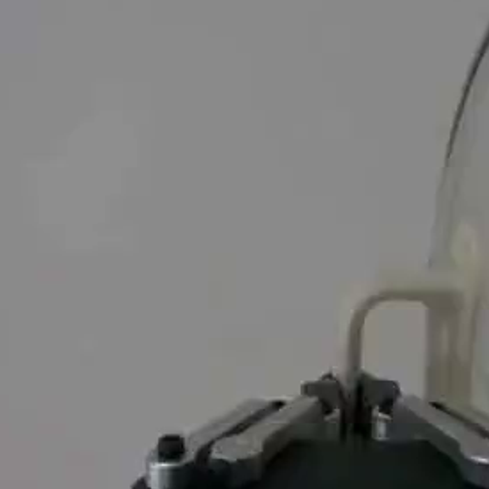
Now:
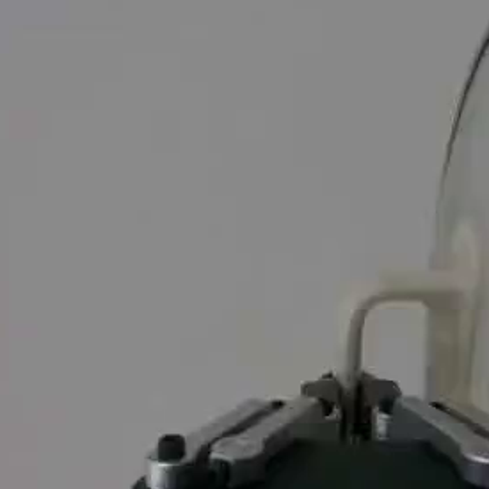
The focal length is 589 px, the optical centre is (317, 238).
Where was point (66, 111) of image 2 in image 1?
out of view
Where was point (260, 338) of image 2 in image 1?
[335, 69]
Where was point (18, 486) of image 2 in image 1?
[70, 231]
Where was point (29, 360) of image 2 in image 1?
[86, 88]
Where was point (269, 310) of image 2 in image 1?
[347, 35]
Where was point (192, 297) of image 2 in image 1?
[264, 18]
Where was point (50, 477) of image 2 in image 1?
[104, 222]
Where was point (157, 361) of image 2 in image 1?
[222, 93]
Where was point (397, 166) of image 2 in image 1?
out of view
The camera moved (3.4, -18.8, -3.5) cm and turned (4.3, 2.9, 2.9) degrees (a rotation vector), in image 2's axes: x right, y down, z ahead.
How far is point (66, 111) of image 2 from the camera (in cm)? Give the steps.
Match in image 1: out of view, so can't triangulate
Estimated depth ≈ 48.3 cm
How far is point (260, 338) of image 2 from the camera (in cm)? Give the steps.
Match in image 1: (335, 69)
Lens distortion: small
Without the rotation = (335, 69) rotated by (-4.3, -2.9, -2.9) degrees = (298, 116)
Parallax in y = 116 − 338 = -222 px
Pixels from centre = 116 − 238 = -122 px
Depth = (focal length × move down − pixels from centre × move ahead) / parallax = (589 × (-18.8) − (-122) × (-3.5)) / (-222) = (-11073.2 − 427) / (-222) = -11500.2 / (-222) = 51.8 cm
